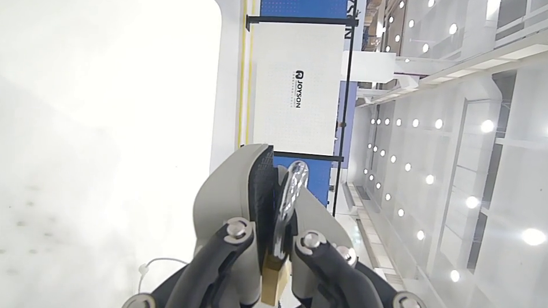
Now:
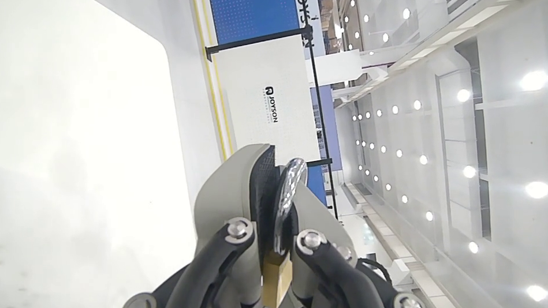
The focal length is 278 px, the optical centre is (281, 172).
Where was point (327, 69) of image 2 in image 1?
[359, 66]
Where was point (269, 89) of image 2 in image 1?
[299, 73]
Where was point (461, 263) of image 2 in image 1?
[438, 287]
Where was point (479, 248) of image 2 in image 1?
[460, 278]
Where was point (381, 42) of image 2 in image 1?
[419, 52]
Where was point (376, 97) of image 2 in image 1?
[400, 105]
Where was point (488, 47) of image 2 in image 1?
[525, 83]
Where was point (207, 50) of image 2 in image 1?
[247, 18]
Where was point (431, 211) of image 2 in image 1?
[424, 231]
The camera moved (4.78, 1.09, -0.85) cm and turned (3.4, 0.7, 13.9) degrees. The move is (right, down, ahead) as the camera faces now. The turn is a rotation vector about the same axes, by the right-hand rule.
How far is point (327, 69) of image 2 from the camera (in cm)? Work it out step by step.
Same point in image 1: (359, 66)
Lens distortion: small
With the camera's turn undone = (359, 66) rotated by (-3.4, -0.7, -13.9) degrees = (329, 70)
Disparity in x = 329 - 327 = 2 px, too small to triangulate
Estimated depth ≈ 789.0 cm
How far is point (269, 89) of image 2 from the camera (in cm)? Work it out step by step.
Same point in image 1: (299, 73)
Lens distortion: small
With the camera's turn undone = (299, 73) rotated by (-3.4, -0.7, -13.9) degrees = (273, 90)
Disparity in x = 273 - 269 = 4 px, too small to triangulate
Estimated depth ≈ 295.1 cm
